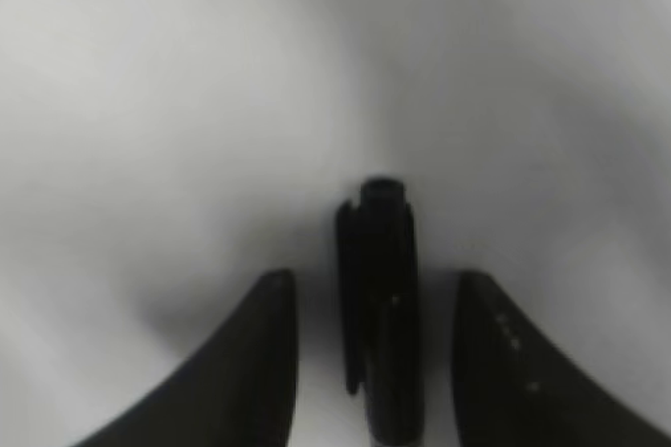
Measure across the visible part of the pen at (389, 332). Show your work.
Actual size ≈ 1.4 cm
Opposite edges: (344, 336), (419, 331)
Apparent size = √((419 − 344)² + (336 − 331)²) = 75 px
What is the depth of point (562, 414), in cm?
7.5
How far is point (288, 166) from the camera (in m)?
0.11
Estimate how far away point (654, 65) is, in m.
0.11
